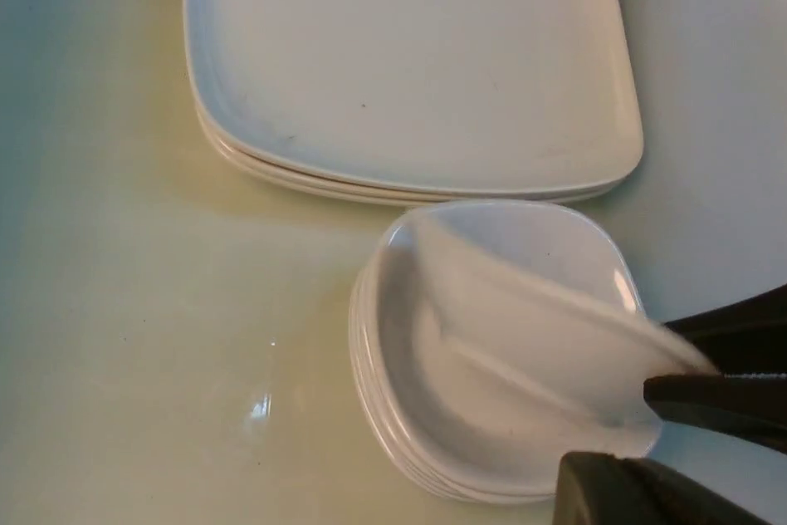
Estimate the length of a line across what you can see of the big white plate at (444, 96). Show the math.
Actual size ~ 22.9 cm
Edge pixels: (196, 97), (634, 97)
Size in pixels = 634 - 196 = 438 px
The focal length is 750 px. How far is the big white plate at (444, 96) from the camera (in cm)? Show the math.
Distance from the camera = focal length * actual size / size in pixels = 750 * 22.9 / 438 = 39.2 cm
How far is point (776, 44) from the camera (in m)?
0.46
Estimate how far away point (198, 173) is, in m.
0.37
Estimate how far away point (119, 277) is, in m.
0.34
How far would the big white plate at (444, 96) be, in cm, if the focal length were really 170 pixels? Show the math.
Distance from the camera = focal length * actual size / size in pixels = 170 * 22.9 / 438 = 8.9 cm
